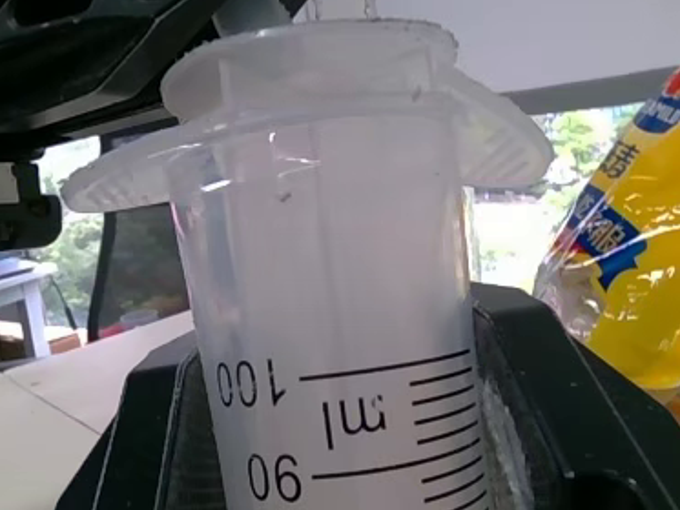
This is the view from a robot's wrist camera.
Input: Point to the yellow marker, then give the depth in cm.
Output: Yellow marker not visible
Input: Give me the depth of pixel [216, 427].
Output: 8.0 cm
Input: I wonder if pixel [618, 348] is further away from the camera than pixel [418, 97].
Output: Yes
